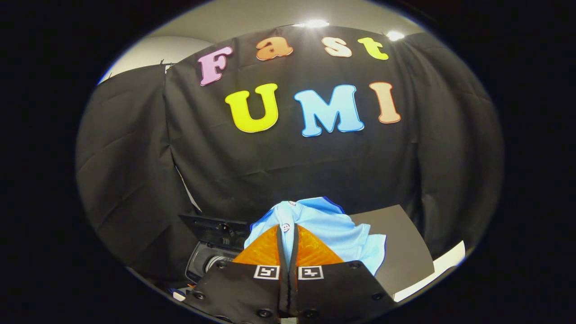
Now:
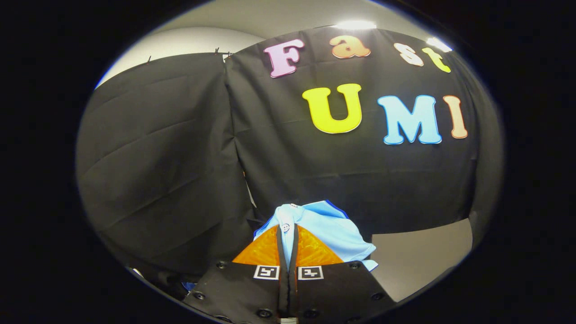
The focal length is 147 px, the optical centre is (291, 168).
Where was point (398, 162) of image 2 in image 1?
[320, 153]
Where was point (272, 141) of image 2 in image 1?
[201, 145]
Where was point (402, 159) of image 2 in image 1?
[324, 149]
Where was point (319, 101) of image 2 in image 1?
[239, 104]
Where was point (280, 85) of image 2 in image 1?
[207, 92]
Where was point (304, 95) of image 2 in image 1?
[226, 100]
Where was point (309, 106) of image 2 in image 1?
[231, 110]
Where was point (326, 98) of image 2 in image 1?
[246, 100]
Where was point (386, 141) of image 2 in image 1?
[304, 134]
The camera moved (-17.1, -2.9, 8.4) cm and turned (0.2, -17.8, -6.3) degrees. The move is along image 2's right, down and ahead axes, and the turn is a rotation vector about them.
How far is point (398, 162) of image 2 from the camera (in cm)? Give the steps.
Same point in image 1: (320, 153)
Lens distortion: too large to triangulate
Depth by eye: about 67.3 cm
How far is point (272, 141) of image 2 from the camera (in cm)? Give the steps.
Same point in image 1: (201, 145)
Lens distortion: too large to triangulate
Depth by eye: about 87.8 cm
